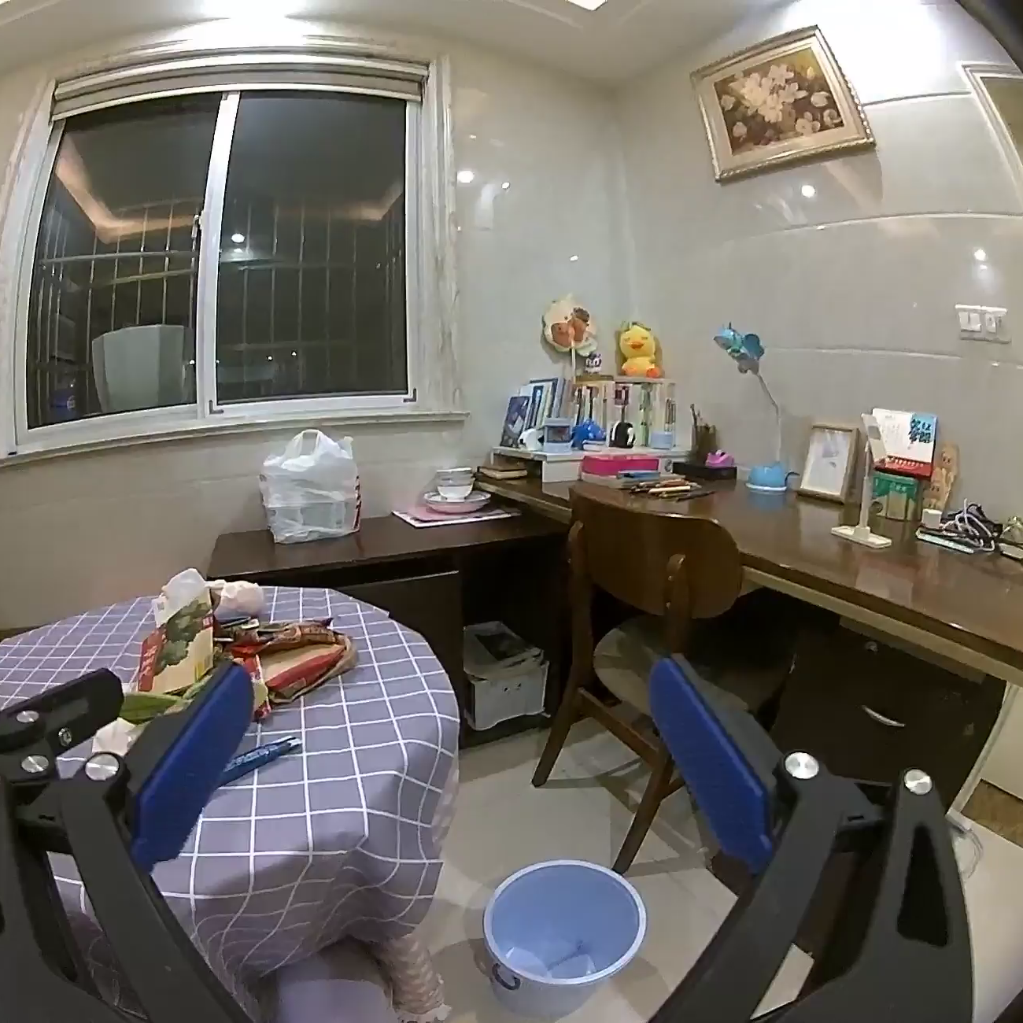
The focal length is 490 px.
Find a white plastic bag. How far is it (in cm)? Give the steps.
Pixel: (311, 495)
Edge pixels: (261, 492), (357, 478)
Span in the image = √((357 − 261)² + (492 − 478)²) = 97 px
Actual span ≈ 25.4 cm
Depth = focal length × actual span ÷ span in the image = 490 × 25.4 ÷ 97 = 128.3 cm
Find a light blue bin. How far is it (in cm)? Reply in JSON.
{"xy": [564, 925], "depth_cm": 64.4}
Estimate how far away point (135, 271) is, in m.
1.17
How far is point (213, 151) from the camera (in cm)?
110.8
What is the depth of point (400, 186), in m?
1.38
